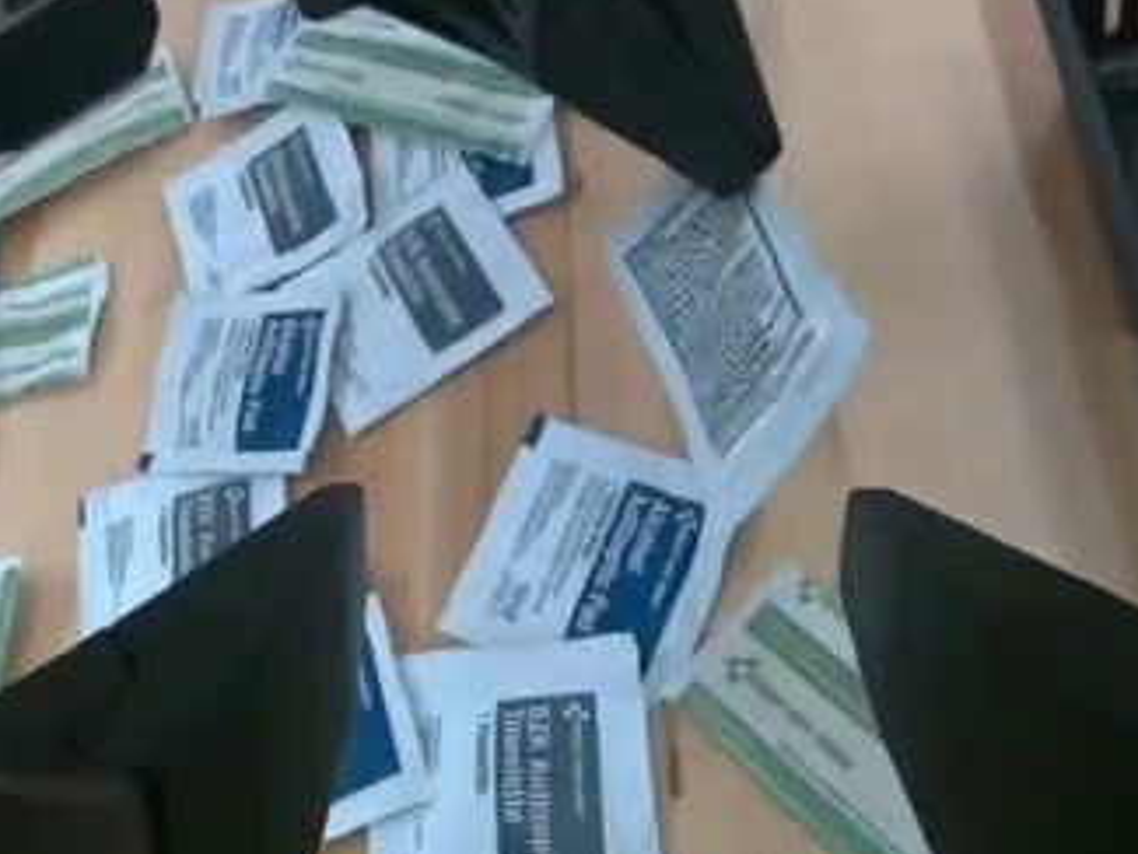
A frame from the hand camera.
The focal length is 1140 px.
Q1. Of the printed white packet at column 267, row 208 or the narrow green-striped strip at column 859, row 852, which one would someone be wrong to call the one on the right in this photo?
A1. the printed white packet

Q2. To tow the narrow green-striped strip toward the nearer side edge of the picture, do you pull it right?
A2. yes

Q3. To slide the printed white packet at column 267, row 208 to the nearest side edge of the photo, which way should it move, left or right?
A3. left

